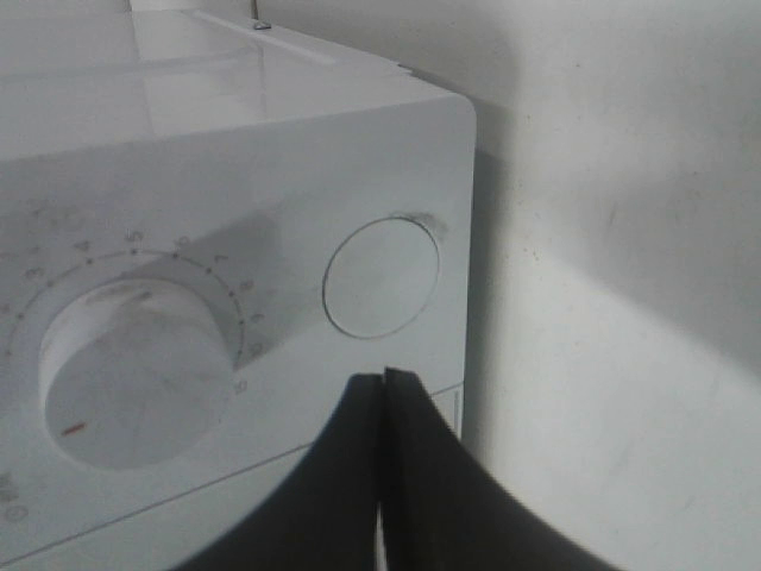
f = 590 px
- Determine the physical width of the round button.
- 3.6 centimeters
- The round button at (382,276) from the dial at (130,369), distance?
- 6.6 centimeters
- i need the depth for the dial
- 11.8 centimeters
